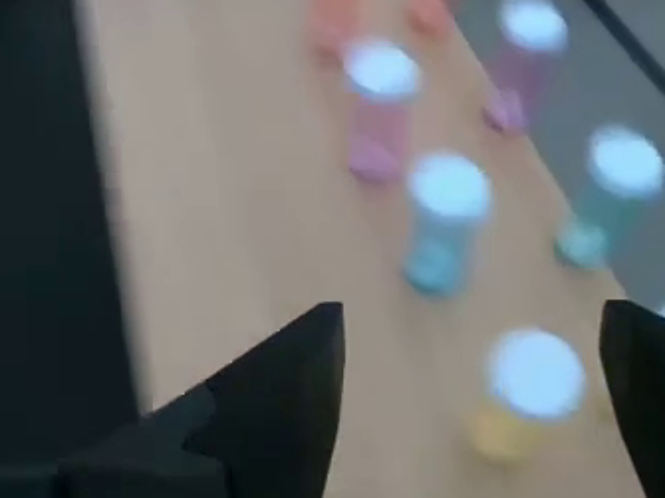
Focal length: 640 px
[request] In image pixel coordinates, with x growing rightward, does the white cap at x=536, y=368 have a larger x value than the pink bottle at x=382, y=72?
1: no
2: yes
[reply] 2
[request] If the arm swaps the places of the pink bottle at x=382, y=72 and the white cap at x=536, y=368, which way does the pink bottle at x=382, y=72 travel in the image, left or right?
1: left
2: right
[reply] 2
